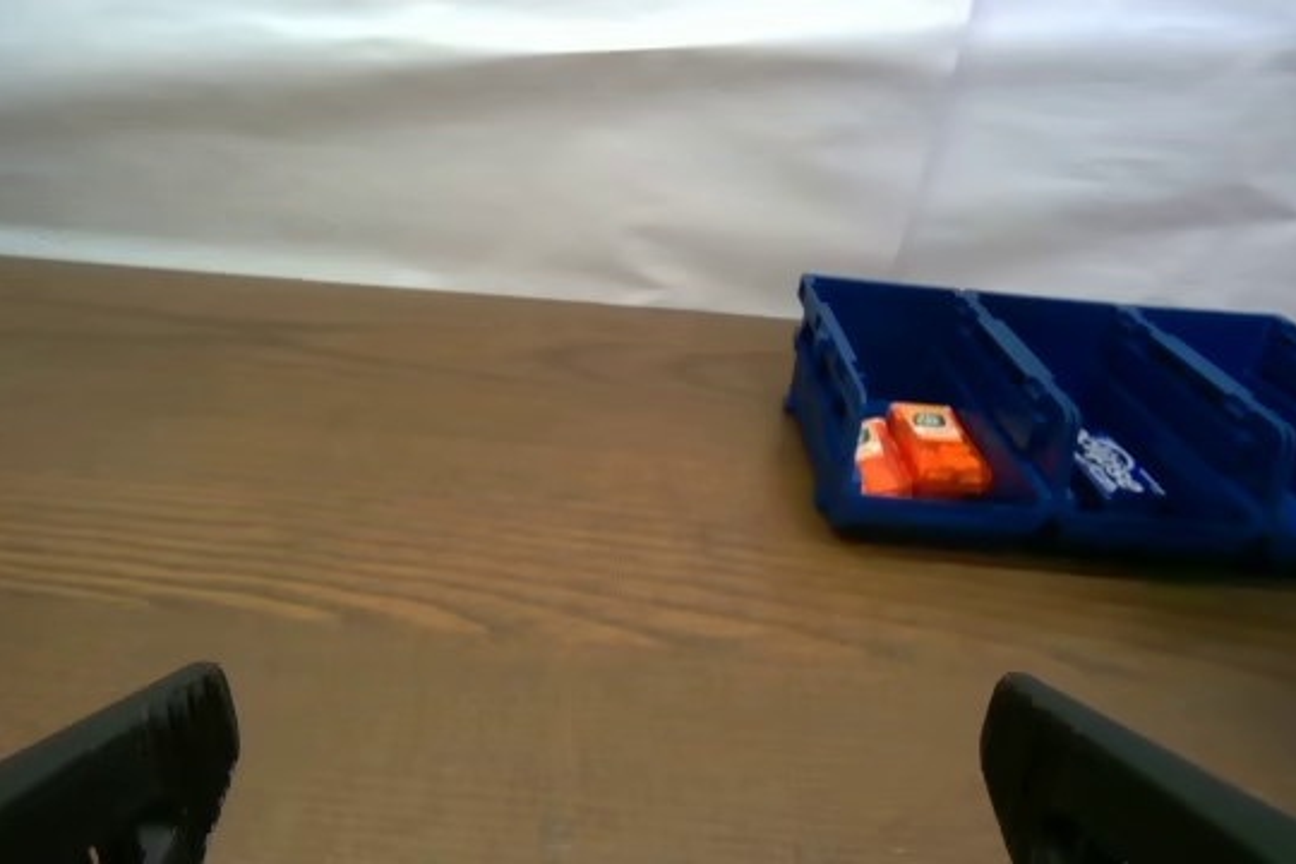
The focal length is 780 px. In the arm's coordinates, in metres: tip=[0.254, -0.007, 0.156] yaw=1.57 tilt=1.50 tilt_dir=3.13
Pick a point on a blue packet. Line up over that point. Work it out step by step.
Blue packet: at (1110, 462)
Going straight down, the gripper lands: below the picture
Offset right in the picture ~ 0.273 m
Offset up in the picture ~ 0.302 m
Picture right, in the arm's axes = (cos(yaw), sin(yaw)) = (cos(1.57), sin(1.57)) = (0.001, 1.000)
Picture up, in the arm's axes = (-sin(yaw), cos(yaw)) = (-1.000, 0.001)
Move = offset right * picture right + offset up * picture up = 0.273 * (0.001, 1.000) + 0.302 * (-1.000, 0.001) = (-0.302, 0.273) m
New position = tip + move = (0.254, -0.007) + (-0.302, 0.273) = (-0.048, 0.266) m
Distance to move = sqrt((-0.302)**2 + 0.273**2) = 0.407 m
Lined up before moving (within 0.02 m)? 0.407 >= 0.02, so no
